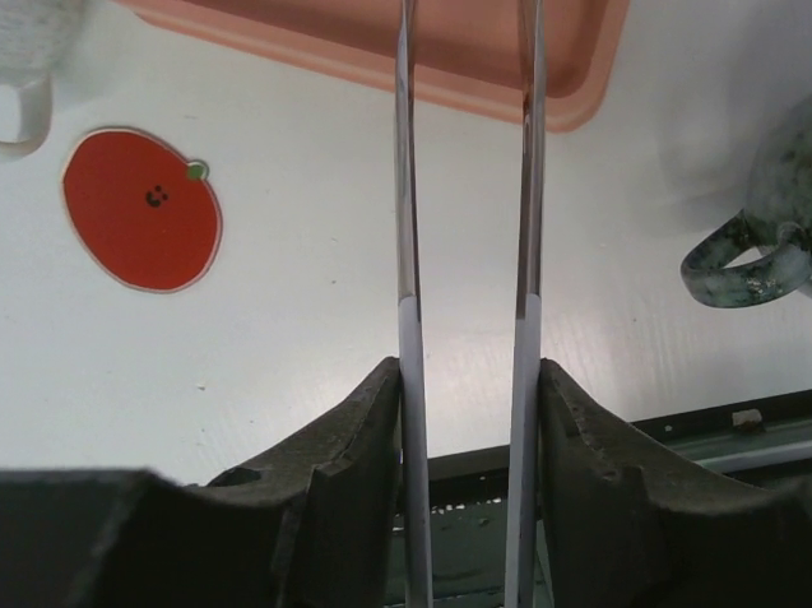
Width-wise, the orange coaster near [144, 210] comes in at 8.8 centimetres.
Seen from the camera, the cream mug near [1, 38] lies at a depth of 21.8 centimetres.
